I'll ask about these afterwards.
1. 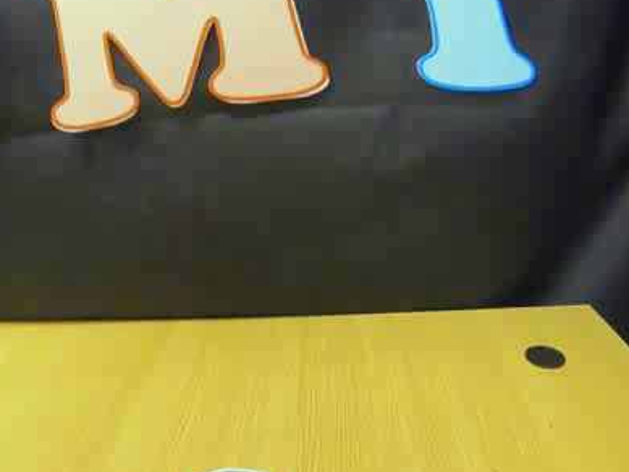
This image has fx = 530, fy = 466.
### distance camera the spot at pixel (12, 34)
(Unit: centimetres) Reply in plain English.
It's about 58.7 centimeters away.

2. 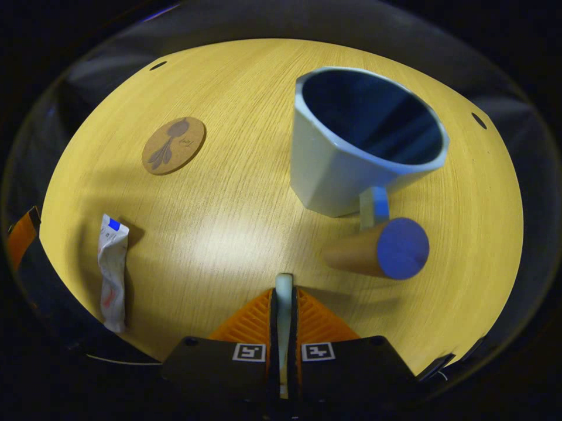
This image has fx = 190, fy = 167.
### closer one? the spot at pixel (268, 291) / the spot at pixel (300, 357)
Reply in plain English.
The nearer one is the spot at pixel (300, 357).

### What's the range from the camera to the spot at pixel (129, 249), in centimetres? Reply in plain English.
Maybe 13.7 centimeters.

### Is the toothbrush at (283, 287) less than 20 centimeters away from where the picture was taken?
yes

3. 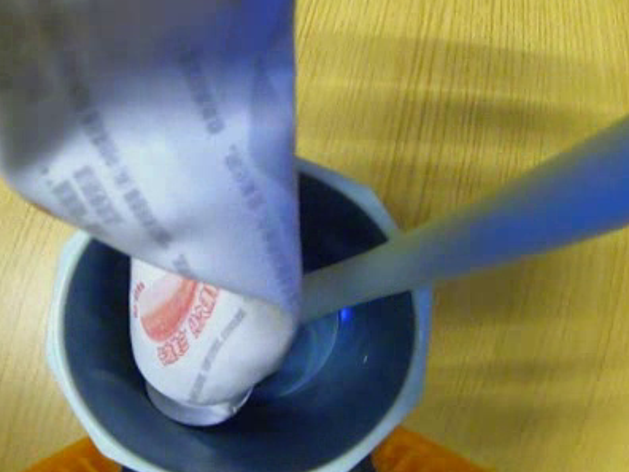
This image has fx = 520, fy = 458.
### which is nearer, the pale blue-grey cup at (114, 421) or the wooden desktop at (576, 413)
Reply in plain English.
The pale blue-grey cup is closest.

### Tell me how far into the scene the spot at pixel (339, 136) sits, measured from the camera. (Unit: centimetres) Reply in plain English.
It's 19.3 centimeters away.

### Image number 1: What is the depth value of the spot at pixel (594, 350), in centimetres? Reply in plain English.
The spot at pixel (594, 350) sits about 55.4 centimeters away.

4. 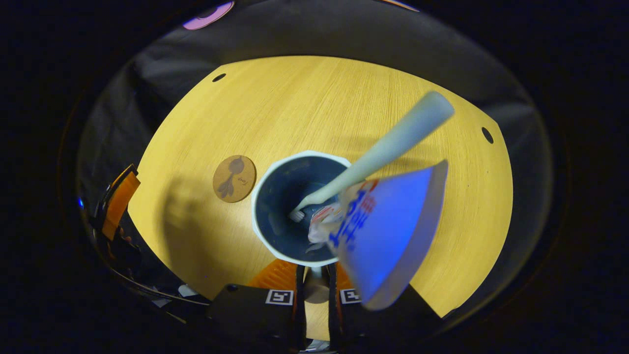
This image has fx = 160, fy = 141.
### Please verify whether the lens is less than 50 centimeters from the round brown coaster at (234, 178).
yes

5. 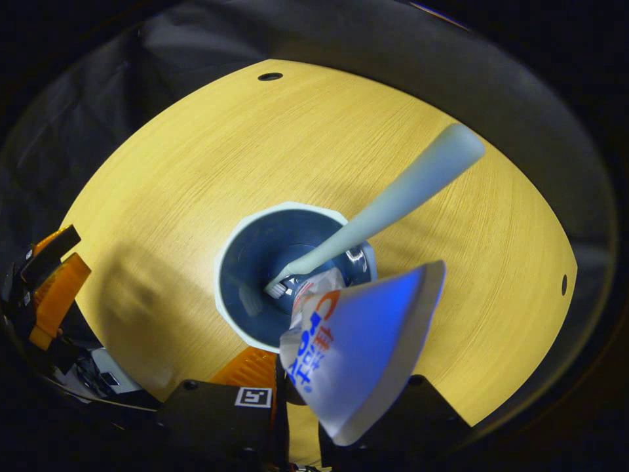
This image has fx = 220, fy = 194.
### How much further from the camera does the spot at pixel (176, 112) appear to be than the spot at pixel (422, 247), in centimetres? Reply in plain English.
The spot at pixel (176, 112) sits 5.2 centimeters further back.

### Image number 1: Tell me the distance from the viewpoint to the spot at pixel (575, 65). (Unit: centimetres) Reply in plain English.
I'd say 60.9 centimeters.

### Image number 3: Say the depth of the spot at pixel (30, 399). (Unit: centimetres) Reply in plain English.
Somewhere near 16.4 centimeters.

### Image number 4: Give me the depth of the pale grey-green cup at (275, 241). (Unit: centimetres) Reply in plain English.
Close to 9.2 centimeters.

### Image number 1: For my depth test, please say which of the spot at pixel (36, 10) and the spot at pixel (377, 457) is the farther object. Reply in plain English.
I'd go with the spot at pixel (36, 10).

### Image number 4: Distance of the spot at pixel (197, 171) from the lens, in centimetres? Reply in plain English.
The spot at pixel (197, 171) sits about 23.1 centimeters away.

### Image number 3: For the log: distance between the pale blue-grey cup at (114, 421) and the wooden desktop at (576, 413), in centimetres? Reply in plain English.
That's roughly 17.8 centimeters.

